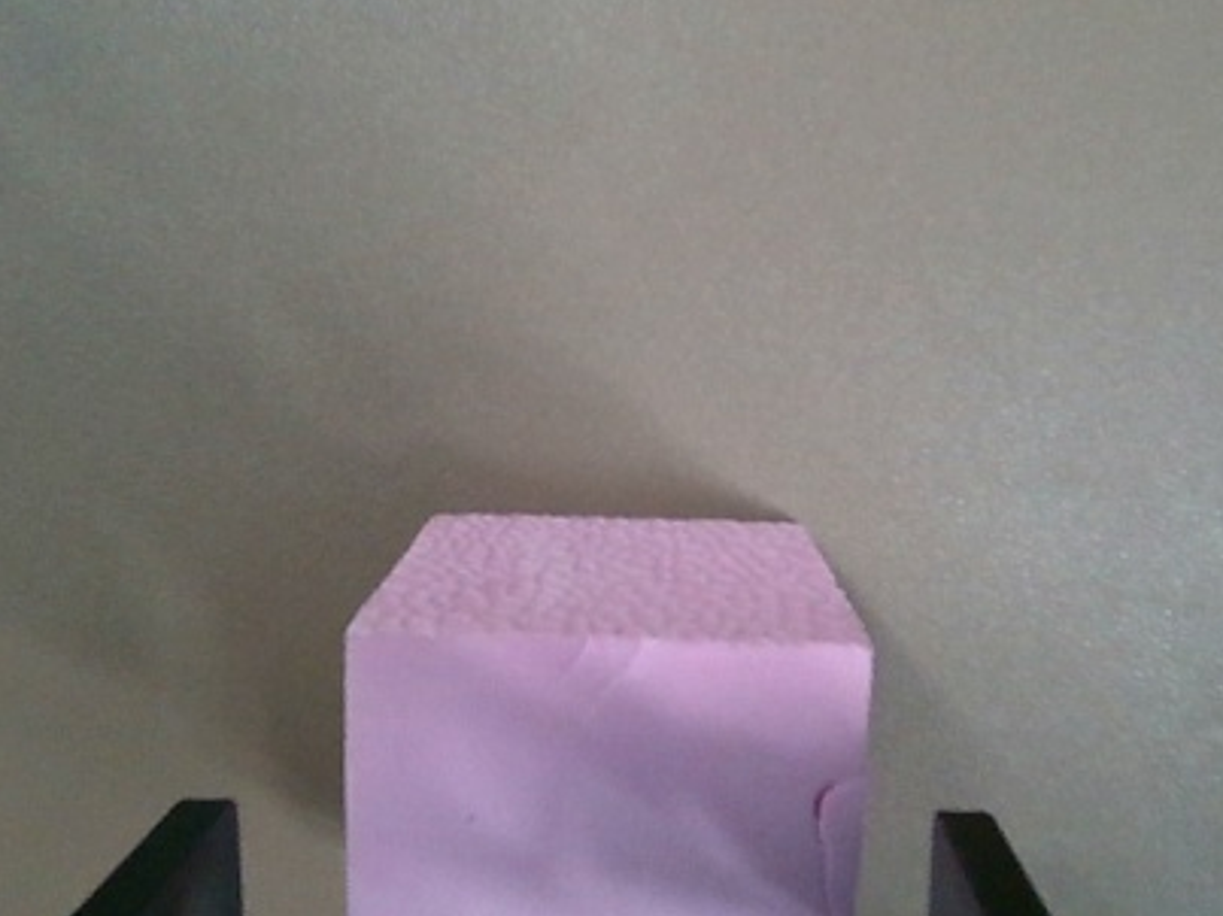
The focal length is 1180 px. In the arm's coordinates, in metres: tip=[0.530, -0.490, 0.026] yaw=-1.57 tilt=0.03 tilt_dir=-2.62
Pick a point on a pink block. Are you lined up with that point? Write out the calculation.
Pink block: at (602, 835)
Going straight down, the gripper lands at: (588, 869)
Offset right in the picture ≈ 0.004 m
Offset up in the picture ≈ 0.017 m
Picture right, in the arm's axes = (cos(yaw), sin(yaw)) = (cos(-1.57), sin(-1.57)) = (0.001, -1.000)
Picture up, in the arm's axes = (-sin(yaw), cos(yaw)) = (1.000, 0.001)
Move = offset right × picture right + offset up × picture up = 0.004 × (0.001, -1.000) + 0.017 × (1.000, 0.001) = (0.017, -0.004) m
Target = tip + move = (0.530, -0.490) + (0.017, -0.004) = (0.547, -0.494) m
Length of the move = √(0.017² + (-0.004)²) = 0.017 m
Lined up (within 0.02 m)? 0.017 < 0.02, so yes
